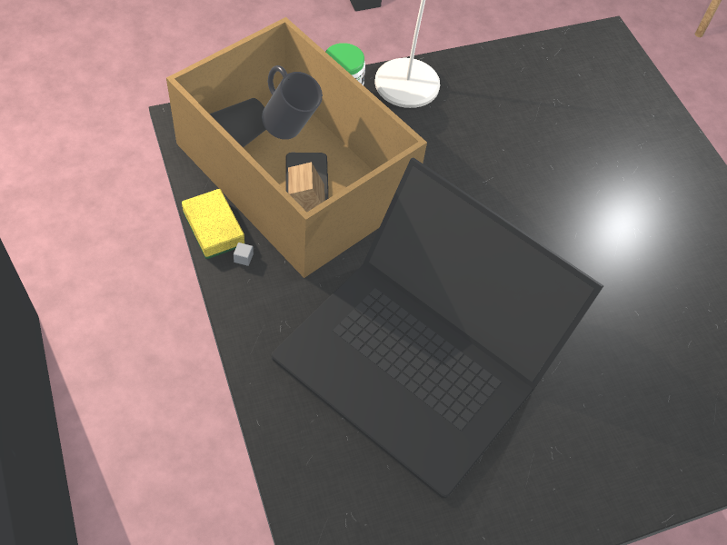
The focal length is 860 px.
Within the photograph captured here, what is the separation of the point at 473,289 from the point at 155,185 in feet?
4.174

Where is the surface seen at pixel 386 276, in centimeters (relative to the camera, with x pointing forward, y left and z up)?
(146.5, -4.0, -0.7)

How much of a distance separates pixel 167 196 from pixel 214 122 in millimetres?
976

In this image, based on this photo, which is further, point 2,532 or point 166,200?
point 166,200

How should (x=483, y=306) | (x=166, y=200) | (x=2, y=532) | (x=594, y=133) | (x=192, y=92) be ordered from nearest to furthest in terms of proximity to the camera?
(x=2, y=532), (x=483, y=306), (x=192, y=92), (x=594, y=133), (x=166, y=200)

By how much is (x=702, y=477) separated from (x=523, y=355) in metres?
0.330

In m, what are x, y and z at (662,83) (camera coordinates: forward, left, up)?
(1.800, -0.628, 0.397)

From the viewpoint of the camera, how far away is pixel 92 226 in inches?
89.85

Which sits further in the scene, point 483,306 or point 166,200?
point 166,200

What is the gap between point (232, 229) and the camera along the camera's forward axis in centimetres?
147.6

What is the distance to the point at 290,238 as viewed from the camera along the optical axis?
1.423 meters

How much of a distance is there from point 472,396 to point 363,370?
17.7 cm

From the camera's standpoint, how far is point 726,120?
2675 mm

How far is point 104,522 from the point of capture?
186.8cm

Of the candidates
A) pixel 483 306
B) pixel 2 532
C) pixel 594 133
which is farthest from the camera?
pixel 594 133

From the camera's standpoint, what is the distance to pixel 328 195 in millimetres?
1560

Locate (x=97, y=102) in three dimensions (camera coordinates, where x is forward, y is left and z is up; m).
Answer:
(2.520, 0.780, 0.500)

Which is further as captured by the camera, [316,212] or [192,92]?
[192,92]

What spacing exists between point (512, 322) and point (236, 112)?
62.1cm

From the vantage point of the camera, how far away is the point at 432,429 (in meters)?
1.327

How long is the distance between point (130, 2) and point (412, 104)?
1.463 metres

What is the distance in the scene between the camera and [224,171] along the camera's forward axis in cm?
149.5

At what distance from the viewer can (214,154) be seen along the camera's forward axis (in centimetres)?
148.6
